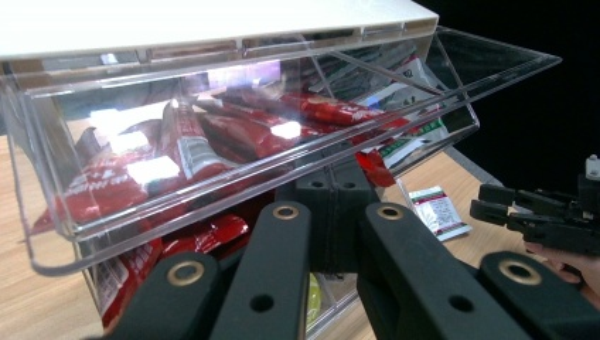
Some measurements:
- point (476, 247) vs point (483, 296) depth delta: 37.8 centimetres
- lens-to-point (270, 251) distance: 6.3 centimetres
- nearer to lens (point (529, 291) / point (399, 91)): point (529, 291)
